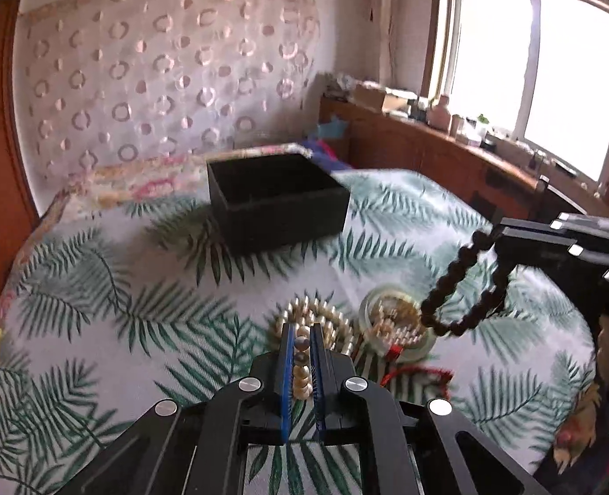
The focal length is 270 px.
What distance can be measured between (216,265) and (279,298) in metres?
0.071

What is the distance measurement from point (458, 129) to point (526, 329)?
1.503 metres

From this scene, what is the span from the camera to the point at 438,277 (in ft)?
0.855

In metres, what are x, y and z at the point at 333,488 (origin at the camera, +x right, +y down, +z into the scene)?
(0.017, 0.136, 0.107)

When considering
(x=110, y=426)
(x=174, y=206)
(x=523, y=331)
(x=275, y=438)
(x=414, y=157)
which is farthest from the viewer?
(x=414, y=157)

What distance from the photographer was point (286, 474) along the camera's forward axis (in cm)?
11.3

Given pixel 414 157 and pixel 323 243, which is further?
pixel 414 157

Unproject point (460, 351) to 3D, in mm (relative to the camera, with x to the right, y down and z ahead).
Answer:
(132, 86, 189)

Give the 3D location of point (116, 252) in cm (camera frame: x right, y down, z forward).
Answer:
(-20.6, 0.2, 24.6)

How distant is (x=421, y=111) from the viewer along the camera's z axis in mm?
1602

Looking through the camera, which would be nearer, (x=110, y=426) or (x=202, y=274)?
(x=110, y=426)

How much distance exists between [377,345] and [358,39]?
254.8 cm

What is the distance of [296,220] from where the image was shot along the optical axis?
25.9cm

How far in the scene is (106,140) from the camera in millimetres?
1439

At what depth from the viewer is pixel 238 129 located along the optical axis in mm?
1921

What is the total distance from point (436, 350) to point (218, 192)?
238 mm

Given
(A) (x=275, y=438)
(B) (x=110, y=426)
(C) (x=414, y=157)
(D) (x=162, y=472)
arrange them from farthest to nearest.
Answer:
(C) (x=414, y=157), (B) (x=110, y=426), (A) (x=275, y=438), (D) (x=162, y=472)

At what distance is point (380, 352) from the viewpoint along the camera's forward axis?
184 millimetres

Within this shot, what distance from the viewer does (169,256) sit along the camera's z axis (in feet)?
0.817

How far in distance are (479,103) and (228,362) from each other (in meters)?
2.108

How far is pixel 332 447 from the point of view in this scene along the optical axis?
0.129 metres

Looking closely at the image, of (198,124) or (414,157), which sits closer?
(414,157)

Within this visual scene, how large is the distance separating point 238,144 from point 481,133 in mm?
1744
